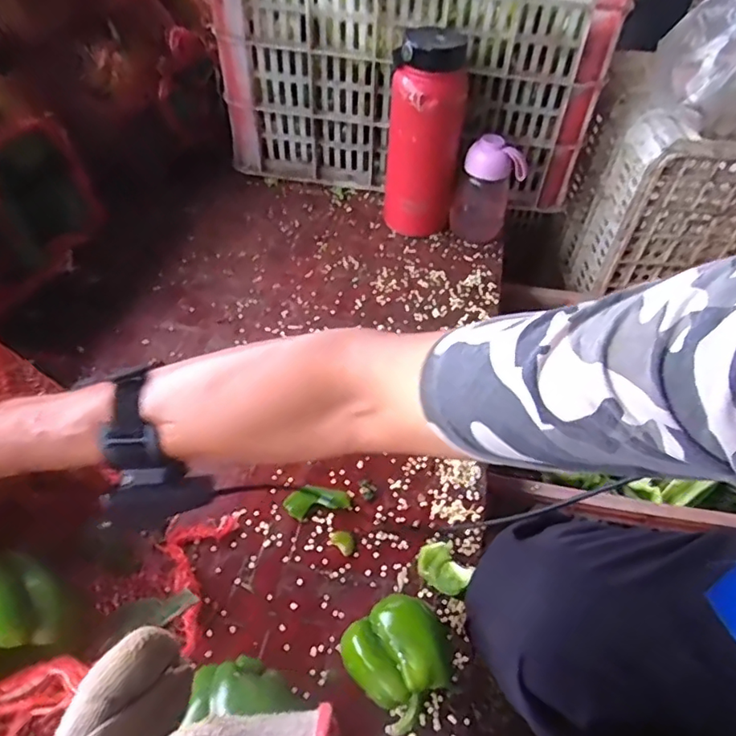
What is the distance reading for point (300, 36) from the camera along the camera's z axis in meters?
0.71

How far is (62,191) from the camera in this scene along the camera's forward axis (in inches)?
26.36

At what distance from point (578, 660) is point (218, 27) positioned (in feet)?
2.58

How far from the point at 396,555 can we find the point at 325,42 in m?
0.61

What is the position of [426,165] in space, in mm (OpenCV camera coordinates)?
(72, -241, 680)

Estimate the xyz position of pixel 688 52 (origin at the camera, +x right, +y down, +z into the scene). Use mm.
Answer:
(379, -369, 659)

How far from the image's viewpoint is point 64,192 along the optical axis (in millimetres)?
671

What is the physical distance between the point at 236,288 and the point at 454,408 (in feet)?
1.51

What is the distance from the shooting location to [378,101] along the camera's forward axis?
743 millimetres

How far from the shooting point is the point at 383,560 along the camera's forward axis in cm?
45.4

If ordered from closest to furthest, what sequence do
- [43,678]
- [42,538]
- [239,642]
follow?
[43,678]
[239,642]
[42,538]

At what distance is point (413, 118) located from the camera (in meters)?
0.65

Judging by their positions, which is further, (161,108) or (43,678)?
(161,108)

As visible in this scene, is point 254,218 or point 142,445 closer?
point 142,445

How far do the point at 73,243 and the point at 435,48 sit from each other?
0.47 m

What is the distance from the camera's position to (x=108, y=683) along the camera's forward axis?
209 mm

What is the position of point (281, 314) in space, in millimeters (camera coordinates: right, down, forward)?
(-98, -60, 649)

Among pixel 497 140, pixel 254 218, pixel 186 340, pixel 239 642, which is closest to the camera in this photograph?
pixel 239 642

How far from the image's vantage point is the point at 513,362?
264 mm

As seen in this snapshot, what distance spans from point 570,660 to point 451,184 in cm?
56.2

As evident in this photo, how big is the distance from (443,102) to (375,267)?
0.653 feet

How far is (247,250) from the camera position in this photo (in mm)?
726

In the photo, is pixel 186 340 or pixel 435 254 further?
pixel 435 254
